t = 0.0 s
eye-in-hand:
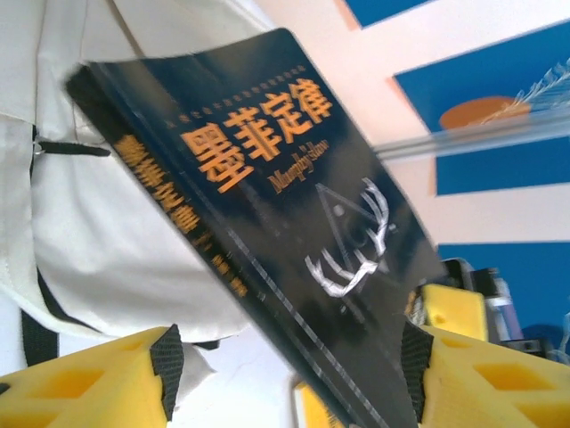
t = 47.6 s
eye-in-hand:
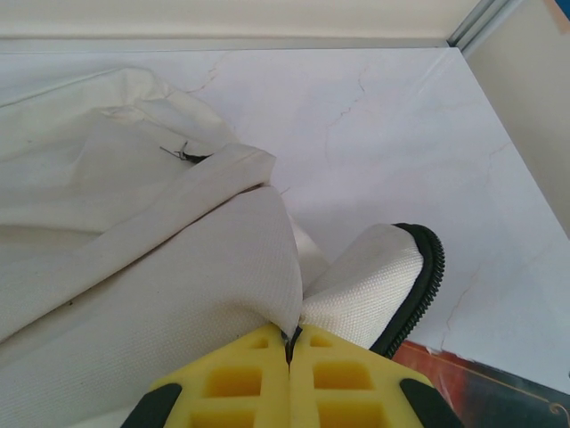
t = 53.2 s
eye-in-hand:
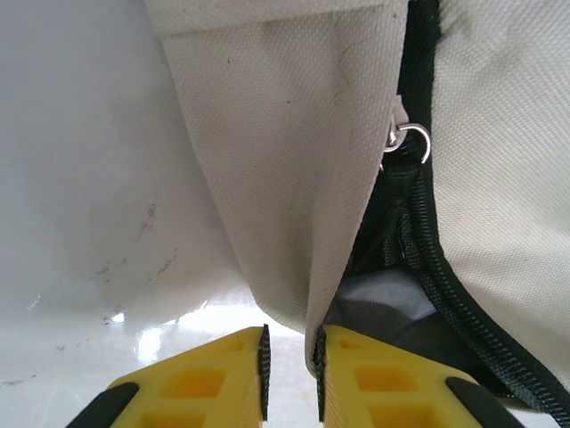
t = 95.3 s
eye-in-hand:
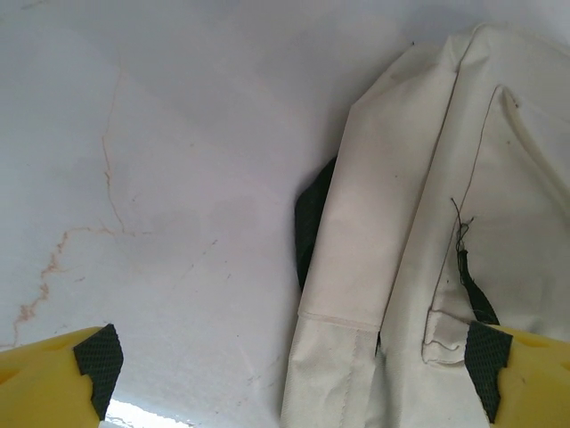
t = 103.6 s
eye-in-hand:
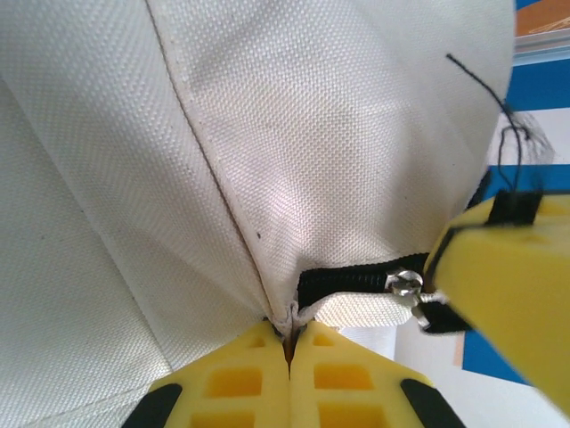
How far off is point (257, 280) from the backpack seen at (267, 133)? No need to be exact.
I'd say 37 millimetres.
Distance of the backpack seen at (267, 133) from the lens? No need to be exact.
That's 86 millimetres.
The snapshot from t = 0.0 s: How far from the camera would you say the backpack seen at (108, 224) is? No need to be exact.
295 millimetres or so.
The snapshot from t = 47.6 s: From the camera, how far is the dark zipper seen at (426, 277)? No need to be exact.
109 millimetres, roughly.
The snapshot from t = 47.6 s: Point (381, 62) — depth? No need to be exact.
I'd say 553 millimetres.
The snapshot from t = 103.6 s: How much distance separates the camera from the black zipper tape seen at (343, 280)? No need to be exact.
Somewhere near 100 millimetres.
